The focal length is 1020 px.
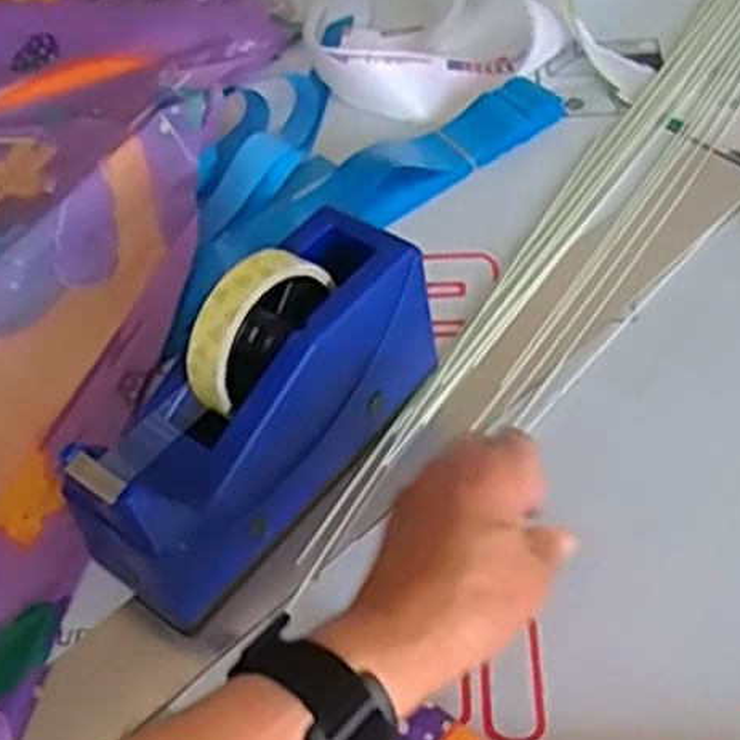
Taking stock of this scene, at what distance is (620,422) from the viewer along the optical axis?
21.49 inches

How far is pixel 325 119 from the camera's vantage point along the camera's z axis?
0.752m

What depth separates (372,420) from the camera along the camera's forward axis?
0.541m

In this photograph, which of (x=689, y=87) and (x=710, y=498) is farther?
(x=689, y=87)

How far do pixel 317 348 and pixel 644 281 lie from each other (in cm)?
22.9

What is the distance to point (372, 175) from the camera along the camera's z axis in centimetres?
66.7

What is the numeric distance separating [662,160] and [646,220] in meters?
0.058

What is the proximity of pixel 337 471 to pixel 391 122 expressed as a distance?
32.4 cm

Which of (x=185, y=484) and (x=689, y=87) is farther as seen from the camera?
(x=689, y=87)

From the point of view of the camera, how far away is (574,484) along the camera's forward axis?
52.1 cm

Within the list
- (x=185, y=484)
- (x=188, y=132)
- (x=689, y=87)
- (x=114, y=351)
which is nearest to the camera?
(x=185, y=484)

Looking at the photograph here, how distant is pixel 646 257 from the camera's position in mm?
620

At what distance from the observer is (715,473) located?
0.519m

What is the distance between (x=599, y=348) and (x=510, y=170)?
160 mm

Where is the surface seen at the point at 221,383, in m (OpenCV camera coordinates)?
(-0.067, 0.006, 0.468)

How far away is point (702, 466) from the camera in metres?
0.523

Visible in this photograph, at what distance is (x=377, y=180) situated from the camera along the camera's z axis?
26.20 inches

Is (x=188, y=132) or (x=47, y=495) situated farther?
(x=188, y=132)

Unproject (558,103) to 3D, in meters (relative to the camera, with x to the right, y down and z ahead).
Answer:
(0.130, -0.183, 0.706)

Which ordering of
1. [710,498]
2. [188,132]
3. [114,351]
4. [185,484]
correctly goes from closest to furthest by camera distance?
[185,484], [710,498], [114,351], [188,132]

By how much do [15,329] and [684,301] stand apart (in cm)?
38.3

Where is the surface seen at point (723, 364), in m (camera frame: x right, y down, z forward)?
(0.196, -0.003, 0.563)

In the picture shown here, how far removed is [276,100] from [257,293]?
0.344m
